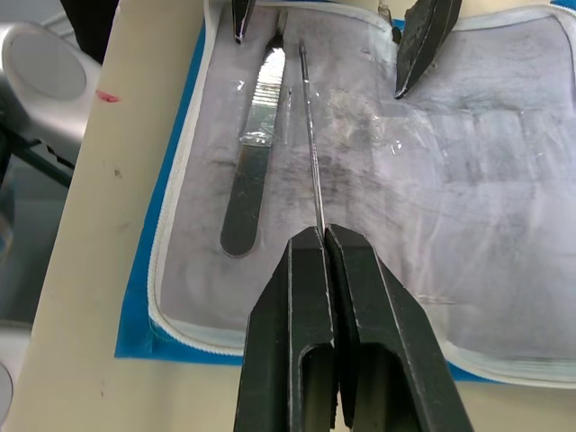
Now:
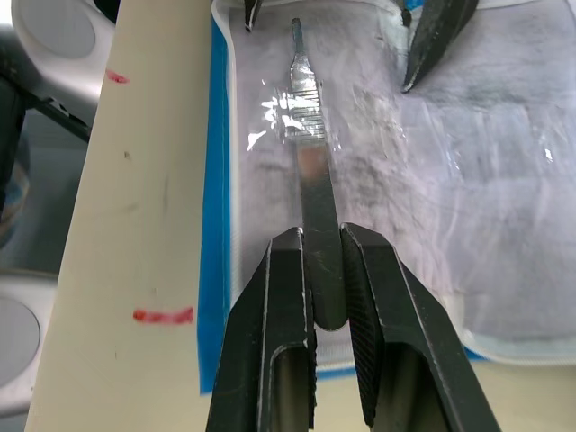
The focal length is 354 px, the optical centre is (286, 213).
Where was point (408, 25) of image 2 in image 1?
[398, 42]
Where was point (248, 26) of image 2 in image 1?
[239, 37]
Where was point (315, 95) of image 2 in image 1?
moved
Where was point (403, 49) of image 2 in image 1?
[392, 62]
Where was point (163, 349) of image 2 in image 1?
[146, 370]
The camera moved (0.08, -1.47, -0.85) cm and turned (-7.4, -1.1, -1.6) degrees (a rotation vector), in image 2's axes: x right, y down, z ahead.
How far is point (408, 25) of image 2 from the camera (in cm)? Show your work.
In image 1: (398, 42)
Lens distortion: small
With the camera's turn undone = (398, 42) rotated by (7.4, 1.1, 1.6) degrees = (420, -16)
Parallax in y = -16 - 25 = -41 px
Pixels from centre = -16 - 213 = -229 px
Depth = (focal length · move down - pixels from centre · move ahead) / parallax = (354 · (-1.47) - (-229) · (-0.85)) / (-41) = (-520.38 - 194.65) / (-41) = -715.03 / (-41) = 17.4 cm
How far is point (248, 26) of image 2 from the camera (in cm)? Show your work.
In image 1: (239, 37)
Lens distortion: small
With the camera's turn undone = (239, 37) rotated by (7.4, 1.1, 1.6) degrees = (248, -25)
Parallax in y = -25 - 26 = -51 px
Pixels from centre = -25 - 213 = -238 px
Depth = (focal length · move down - pixels from centre · move ahead) / parallax = (354 · (-1.47) - (-238) · (-0.85)) / (-51) = (-520.38 - 202.3) / (-51) = -722.68 / (-51) = 14.2 cm
